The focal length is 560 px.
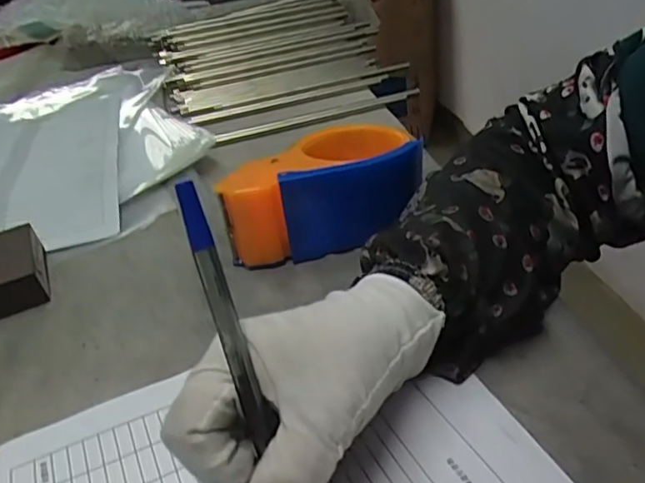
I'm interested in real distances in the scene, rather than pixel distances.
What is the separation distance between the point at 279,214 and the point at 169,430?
7.18 inches

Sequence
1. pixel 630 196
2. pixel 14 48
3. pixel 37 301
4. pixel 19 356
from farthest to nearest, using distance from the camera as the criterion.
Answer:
pixel 14 48 → pixel 37 301 → pixel 19 356 → pixel 630 196

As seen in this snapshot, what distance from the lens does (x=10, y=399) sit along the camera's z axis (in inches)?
11.77

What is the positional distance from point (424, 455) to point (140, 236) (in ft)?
0.901

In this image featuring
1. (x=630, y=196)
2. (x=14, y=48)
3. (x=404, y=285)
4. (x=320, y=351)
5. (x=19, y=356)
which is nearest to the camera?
(x=320, y=351)

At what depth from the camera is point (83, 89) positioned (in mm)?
700

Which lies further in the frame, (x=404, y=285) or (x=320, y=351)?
(x=404, y=285)

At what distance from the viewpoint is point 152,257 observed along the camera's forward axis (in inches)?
15.45

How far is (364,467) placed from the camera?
235 millimetres

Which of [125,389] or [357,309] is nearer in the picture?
[357,309]

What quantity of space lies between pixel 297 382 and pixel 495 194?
15.4cm

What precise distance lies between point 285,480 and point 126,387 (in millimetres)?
136

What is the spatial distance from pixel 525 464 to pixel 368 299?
9.4 centimetres

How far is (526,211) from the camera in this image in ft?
0.952

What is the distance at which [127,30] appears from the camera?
0.867m

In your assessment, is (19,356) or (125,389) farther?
(19,356)

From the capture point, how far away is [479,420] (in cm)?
24.8

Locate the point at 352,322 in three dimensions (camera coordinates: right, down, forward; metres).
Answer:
(0.012, 0.032, 0.222)

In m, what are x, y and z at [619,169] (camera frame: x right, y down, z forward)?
(0.144, -0.035, 0.271)

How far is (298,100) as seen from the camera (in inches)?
24.70

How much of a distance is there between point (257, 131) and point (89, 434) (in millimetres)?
359

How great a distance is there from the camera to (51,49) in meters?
0.880

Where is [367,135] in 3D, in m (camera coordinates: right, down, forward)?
(0.034, -0.078, 0.419)
